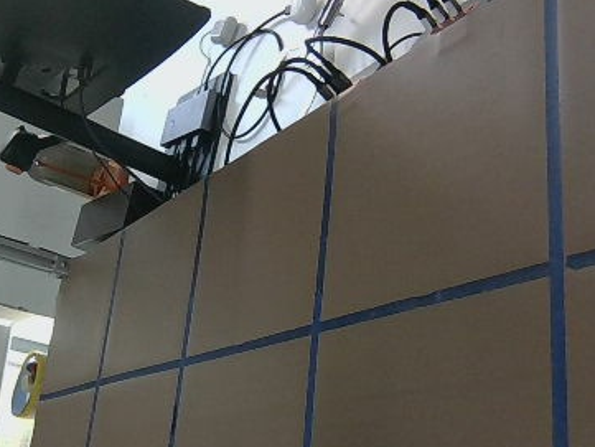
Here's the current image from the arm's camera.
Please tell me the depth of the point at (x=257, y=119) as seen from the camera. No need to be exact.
roughly 102 cm
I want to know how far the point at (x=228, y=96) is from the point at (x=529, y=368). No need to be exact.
roughly 75 cm
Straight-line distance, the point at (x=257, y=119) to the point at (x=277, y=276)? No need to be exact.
roughly 32 cm
